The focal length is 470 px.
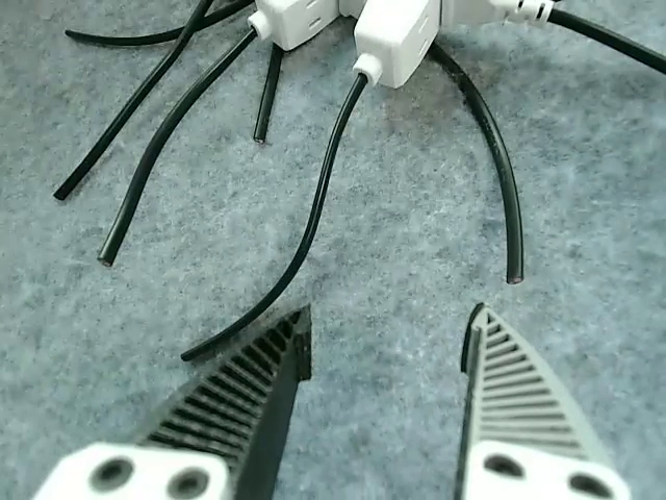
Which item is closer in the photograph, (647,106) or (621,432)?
(621,432)

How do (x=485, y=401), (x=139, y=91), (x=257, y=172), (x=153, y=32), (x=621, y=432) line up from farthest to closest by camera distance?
(x=153, y=32) → (x=139, y=91) → (x=257, y=172) → (x=621, y=432) → (x=485, y=401)

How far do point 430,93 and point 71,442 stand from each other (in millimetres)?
191

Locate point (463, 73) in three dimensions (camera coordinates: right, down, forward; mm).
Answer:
(53, -72, 191)

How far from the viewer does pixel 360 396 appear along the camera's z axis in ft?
0.51

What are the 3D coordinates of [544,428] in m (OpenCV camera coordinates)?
(0.036, 0.031, 0.081)

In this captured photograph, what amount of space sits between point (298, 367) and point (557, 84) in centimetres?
14.7

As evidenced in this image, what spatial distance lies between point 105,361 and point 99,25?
18.8cm

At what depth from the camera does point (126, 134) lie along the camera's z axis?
222 mm

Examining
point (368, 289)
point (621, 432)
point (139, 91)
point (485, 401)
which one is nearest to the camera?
point (485, 401)

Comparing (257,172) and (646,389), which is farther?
(257,172)

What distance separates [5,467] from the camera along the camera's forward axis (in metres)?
0.17

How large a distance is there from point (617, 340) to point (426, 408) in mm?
62

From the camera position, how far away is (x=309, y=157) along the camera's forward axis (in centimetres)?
19.4

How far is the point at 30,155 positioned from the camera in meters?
0.23

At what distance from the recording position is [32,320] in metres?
0.20

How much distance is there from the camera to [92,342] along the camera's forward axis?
0.606 ft

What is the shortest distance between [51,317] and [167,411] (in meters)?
0.14

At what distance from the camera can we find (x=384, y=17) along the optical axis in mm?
167

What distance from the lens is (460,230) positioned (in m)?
0.17

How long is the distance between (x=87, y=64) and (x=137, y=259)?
125 millimetres

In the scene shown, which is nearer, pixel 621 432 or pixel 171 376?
pixel 621 432

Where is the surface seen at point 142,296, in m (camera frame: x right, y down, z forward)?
(-0.076, 0.018, 0.187)
